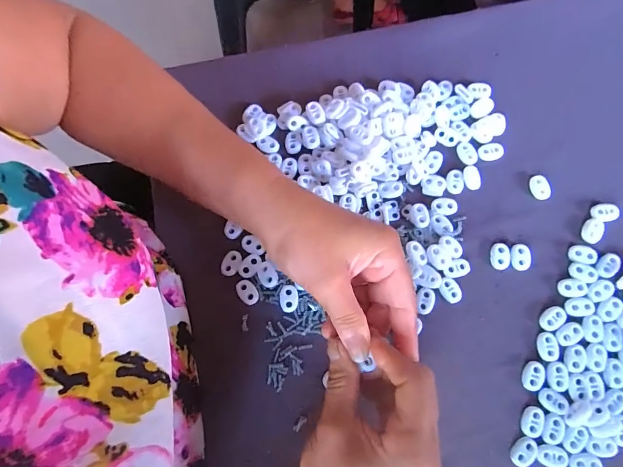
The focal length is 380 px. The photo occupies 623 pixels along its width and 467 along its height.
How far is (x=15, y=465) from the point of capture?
0.16 m

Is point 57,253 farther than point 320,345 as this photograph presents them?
No

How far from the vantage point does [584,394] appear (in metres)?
0.29

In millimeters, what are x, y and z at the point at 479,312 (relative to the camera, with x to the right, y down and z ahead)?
(142, 67, 318)

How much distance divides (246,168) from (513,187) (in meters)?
0.25

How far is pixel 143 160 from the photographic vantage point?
0.28m

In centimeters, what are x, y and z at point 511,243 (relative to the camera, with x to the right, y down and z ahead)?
(17.6, 0.9, 33.0)

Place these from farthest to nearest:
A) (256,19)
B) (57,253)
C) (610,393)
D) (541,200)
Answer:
(256,19)
(541,200)
(610,393)
(57,253)

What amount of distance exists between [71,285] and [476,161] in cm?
33.0

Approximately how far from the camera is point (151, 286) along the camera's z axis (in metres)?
0.21

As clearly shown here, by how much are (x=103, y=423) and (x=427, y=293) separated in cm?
24.4

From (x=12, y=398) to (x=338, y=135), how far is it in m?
0.29

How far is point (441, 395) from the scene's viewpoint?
0.998 feet

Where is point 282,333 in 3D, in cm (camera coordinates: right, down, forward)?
(-2.4, 8.4, 31.8)

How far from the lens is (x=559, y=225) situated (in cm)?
33.1

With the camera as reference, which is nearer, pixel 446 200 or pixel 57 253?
pixel 57 253

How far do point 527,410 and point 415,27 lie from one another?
1.217ft

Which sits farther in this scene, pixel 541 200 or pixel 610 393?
pixel 541 200

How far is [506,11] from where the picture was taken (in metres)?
0.39

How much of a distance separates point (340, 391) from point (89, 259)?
16.0 centimetres

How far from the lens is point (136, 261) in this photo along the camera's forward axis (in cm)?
20.2

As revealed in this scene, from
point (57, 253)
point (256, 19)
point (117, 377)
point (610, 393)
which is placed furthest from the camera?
point (256, 19)

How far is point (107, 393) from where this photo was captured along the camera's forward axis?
190 mm
